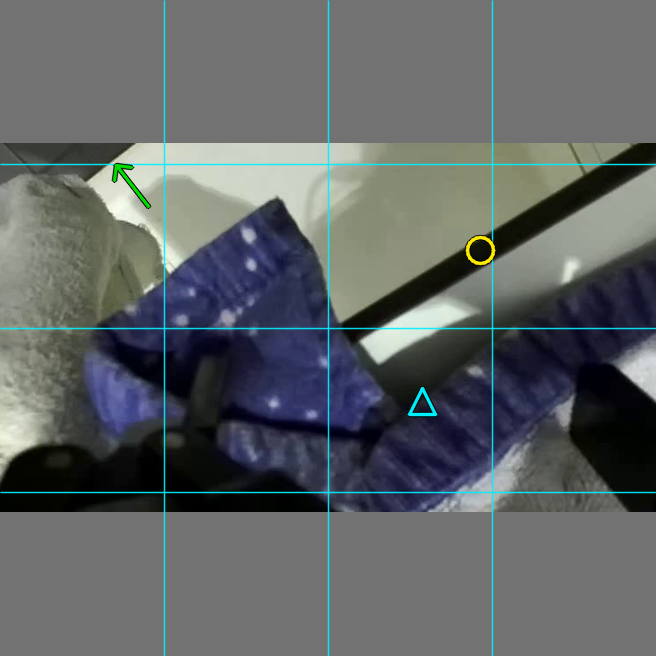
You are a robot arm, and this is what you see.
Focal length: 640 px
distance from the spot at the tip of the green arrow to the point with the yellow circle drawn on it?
58.4 centimeters
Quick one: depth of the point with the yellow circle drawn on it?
16.1 centimeters
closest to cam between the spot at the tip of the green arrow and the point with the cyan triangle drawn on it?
The point with the cyan triangle drawn on it
